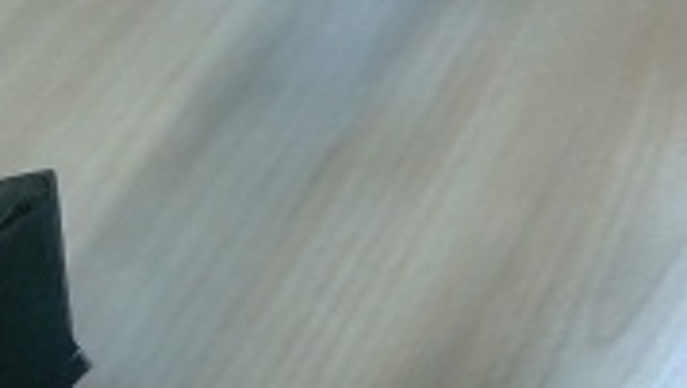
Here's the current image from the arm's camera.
> what depth is the surface at (236,351) at
[centimetres]
Looking through the camera, the surface at (236,351) is about 19.8 cm away.
> So how far away from us is the surface at (82,36) in this picture, in centimetres?
The surface at (82,36) lies at roughly 23.0 cm from the camera.
> Need depth of the surface at (186,320) from the camera. [centimetres]
The z-distance from the camera to the surface at (186,320) is 20.2 cm.
> Estimate how far from the lens the surface at (78,63) is. [centimetres]
The camera sees the surface at (78,63) at a depth of 22.8 cm.
> What distance is the surface at (520,201) from the camera at, in centimetres?
From the lens, the surface at (520,201) is about 20.5 cm away.
> Depth to the surface at (320,140), please. [centimetres]
The z-distance from the camera to the surface at (320,140) is 21.4 cm.
> How far into the scene is the surface at (504,320), counting from the camera, in centimetres?
The surface at (504,320) appears at a camera distance of 19.6 cm.
